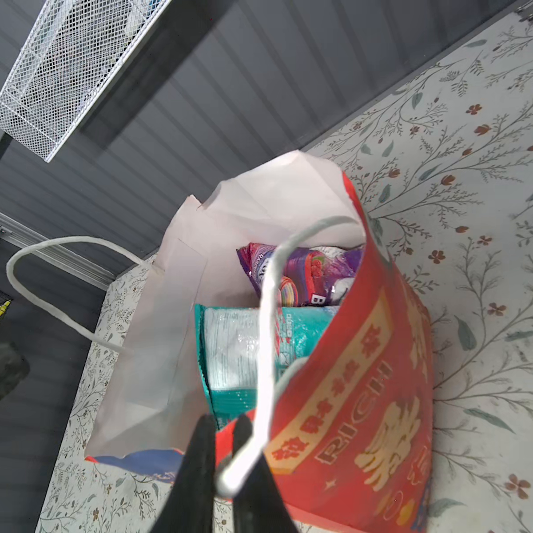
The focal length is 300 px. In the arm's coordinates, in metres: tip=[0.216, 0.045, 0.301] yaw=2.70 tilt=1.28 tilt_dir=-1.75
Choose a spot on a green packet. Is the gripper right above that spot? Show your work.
Green packet: pixel (225, 326)
Spot straight below the gripper: (309, 458)
Error right in the image ≈ -0.060 m
Error up in the image ≈ 0.087 m
Image right, in the arm's axes = (cos(yaw), sin(yaw)) = (cos(2.70), sin(2.70)) = (-0.904, 0.427)
Image up, in the arm's axes = (-sin(yaw), cos(yaw)) = (-0.427, -0.904)
Move = error right × image right + error up × image up = -0.060 × (-0.904, 0.427) + 0.087 × (-0.427, -0.904) = (0.017, -0.104) m
New position = tip + move = (0.216, 0.045) + (0.017, -0.104) = (0.233, -0.059) m
Length of the move = √(0.017² + (-0.104)²) = 0.105 m
Lined up (within 0.02 m)? 0.105 ≥ 0.02, so no
